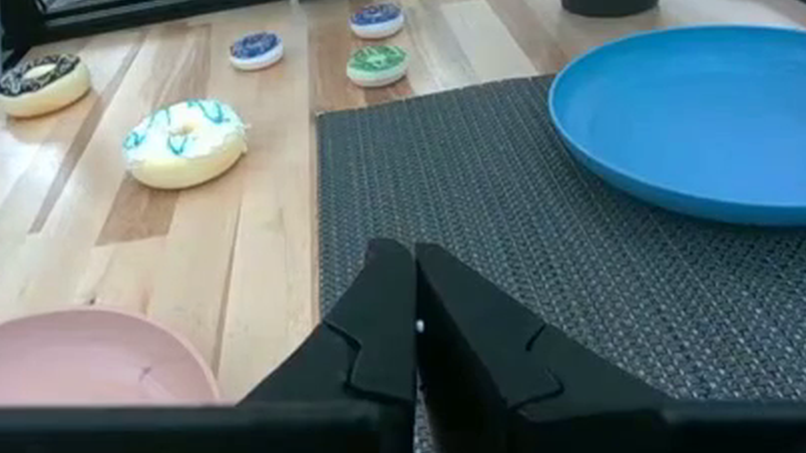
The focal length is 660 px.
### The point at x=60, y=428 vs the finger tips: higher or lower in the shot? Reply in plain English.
The point at x=60, y=428 is lower in the shot.

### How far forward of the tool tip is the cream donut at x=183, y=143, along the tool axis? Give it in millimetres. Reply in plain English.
I'd say 307mm.

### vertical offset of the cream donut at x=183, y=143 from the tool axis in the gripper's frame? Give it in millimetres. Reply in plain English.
The gripper's vertical error to the cream donut at x=183, y=143, expressed in its own frame, is 85mm down.

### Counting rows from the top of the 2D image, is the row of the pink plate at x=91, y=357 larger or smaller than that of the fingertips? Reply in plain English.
The row number is larger for the pink plate at x=91, y=357.

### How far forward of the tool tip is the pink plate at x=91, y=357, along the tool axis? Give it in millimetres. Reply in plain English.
I'd say 154mm.

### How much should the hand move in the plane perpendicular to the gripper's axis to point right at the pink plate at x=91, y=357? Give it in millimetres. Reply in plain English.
Move 129mm left and 136mm down to align with the pink plate at x=91, y=357.

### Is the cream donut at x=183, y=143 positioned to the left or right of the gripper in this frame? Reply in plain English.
Left, I think.

